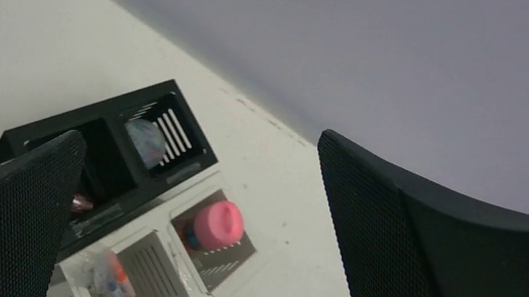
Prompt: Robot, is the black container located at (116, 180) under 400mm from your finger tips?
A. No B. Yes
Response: B.

